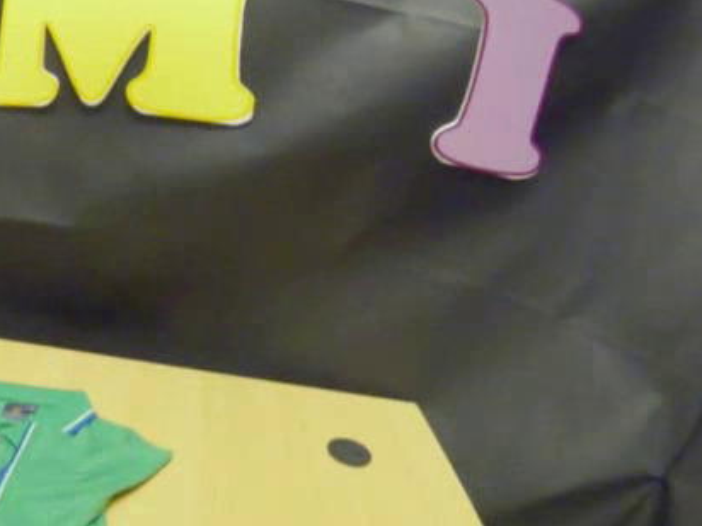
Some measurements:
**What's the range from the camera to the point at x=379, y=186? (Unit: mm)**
Roughly 660 mm.

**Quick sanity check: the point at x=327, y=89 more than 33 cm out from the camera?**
yes

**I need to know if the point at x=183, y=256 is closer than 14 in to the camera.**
no

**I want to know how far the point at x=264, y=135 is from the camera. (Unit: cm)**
Roughly 62.2 cm from the viewpoint.

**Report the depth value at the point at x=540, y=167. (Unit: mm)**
About 658 mm from the camera.

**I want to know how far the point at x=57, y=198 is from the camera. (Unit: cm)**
Roughly 60.5 cm.

